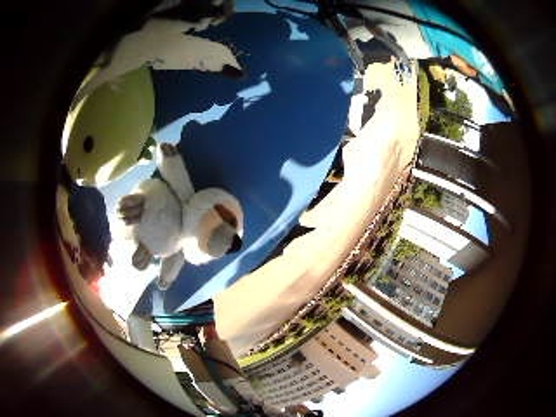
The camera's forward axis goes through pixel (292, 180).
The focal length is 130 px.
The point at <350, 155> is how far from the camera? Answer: roughly 1.71 m
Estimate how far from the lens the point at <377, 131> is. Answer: roughly 2.04 m
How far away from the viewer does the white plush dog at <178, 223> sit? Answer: roughly 0.09 m
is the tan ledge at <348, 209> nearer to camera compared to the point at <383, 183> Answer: yes
